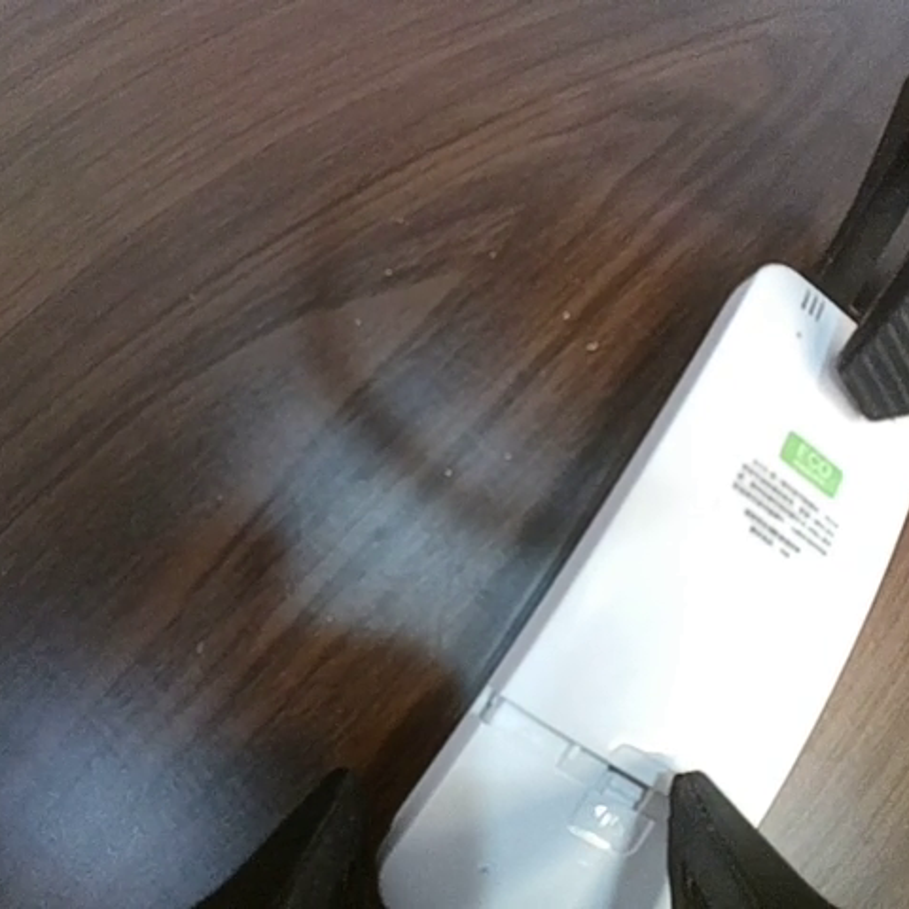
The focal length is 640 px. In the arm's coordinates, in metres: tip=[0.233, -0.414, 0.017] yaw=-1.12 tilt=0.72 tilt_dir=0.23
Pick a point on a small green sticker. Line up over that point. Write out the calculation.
Small green sticker: pixel (800, 453)
Where the gripper would land: (516, 803)
Offset right in the image: about 0.051 m
Offset up in the image: about 0.060 m
Image right, in the arm's axes = (cos(yaw), sin(yaw)) = (cos(-1.12), sin(-1.12)) = (0.436, -0.900)
Image up, in the arm's axes = (-sin(yaw), cos(yaw)) = (0.900, 0.436)
Move = offset right * image right + offset up * image up = 0.051 * (0.436, -0.900) + 0.060 * (0.900, 0.436) = (0.076, -0.020) m
Target = tip + move = (0.233, -0.414) + (0.076, -0.020) = (0.309, -0.434) m
Distance to move = sqrt(0.076^2 + (-0.020)^2) = 0.079 m
Lined up before the move (within 0.02 m)? 0.079 >= 0.02, so no
